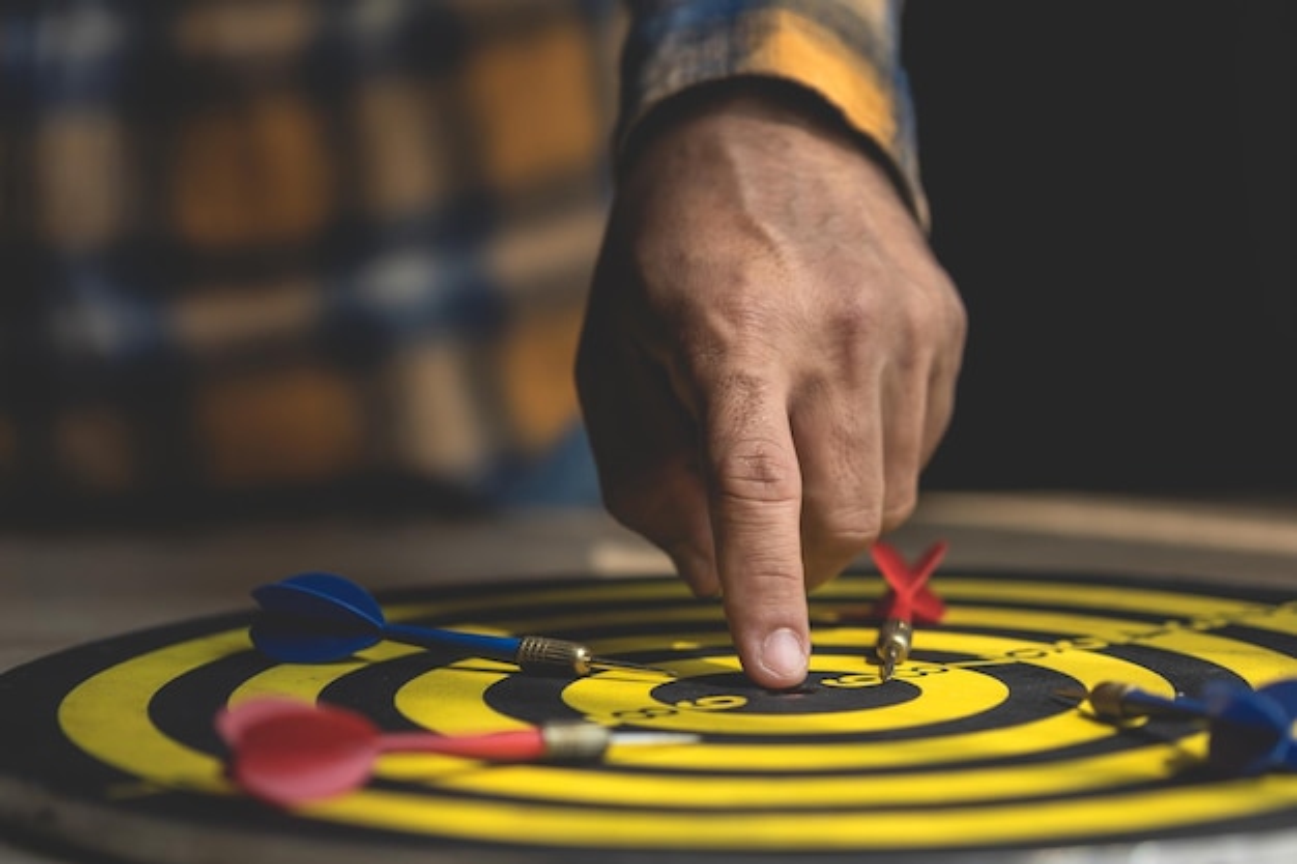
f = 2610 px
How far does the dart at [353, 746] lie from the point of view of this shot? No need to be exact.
61 centimetres
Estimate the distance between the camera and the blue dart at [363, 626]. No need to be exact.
78 centimetres
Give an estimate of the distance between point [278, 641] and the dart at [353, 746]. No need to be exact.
17 centimetres
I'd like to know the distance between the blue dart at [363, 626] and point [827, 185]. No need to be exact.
23 centimetres
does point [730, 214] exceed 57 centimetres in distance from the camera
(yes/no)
yes
